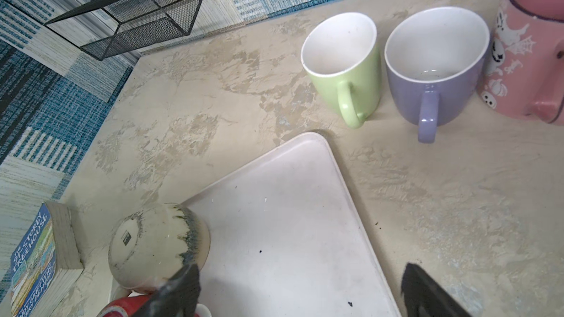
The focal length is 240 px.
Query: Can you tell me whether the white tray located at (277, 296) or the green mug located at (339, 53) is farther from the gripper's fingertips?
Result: the green mug
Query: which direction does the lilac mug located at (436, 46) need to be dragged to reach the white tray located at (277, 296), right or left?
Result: left
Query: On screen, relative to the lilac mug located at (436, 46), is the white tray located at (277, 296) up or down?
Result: down
